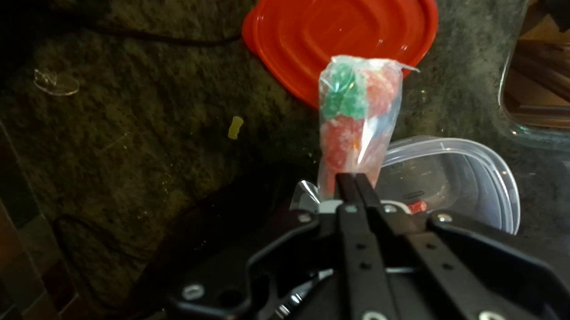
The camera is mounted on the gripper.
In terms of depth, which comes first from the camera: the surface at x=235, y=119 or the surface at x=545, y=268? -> The surface at x=545, y=268
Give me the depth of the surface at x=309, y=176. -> 39.2 centimetres
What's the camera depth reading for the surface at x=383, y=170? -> 39.1 centimetres
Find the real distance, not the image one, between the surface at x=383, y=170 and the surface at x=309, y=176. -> 8.8 centimetres
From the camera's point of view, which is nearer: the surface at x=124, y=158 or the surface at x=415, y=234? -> The surface at x=415, y=234
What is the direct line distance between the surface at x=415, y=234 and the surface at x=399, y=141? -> 22.3 centimetres
